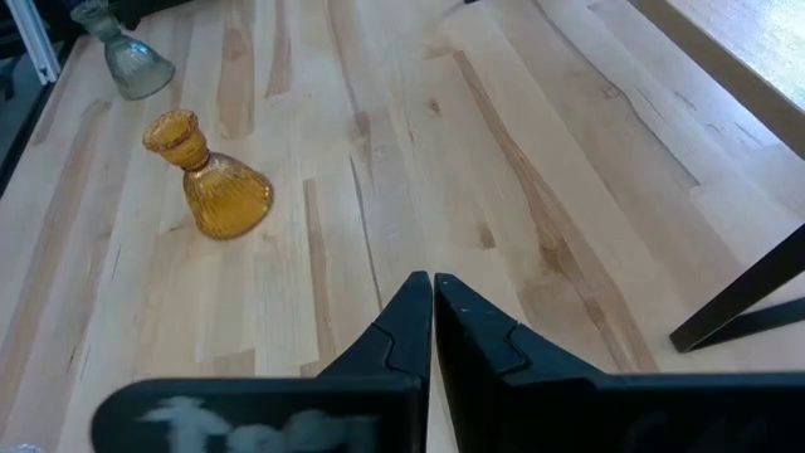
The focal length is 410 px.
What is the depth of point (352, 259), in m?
0.296
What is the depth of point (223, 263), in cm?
31.6
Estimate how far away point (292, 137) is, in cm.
38.2
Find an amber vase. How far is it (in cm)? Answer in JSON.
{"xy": [228, 190], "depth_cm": 31.3}
